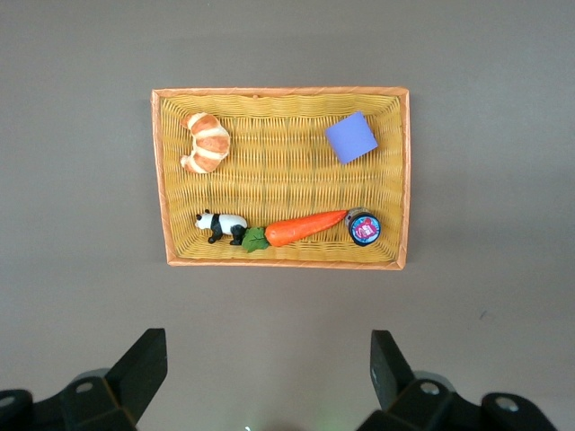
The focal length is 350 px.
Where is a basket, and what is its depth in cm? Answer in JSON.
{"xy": [282, 172], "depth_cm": 60.2}
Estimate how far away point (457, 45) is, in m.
0.553
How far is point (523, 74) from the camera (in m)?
0.556
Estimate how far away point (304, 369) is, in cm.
67.6
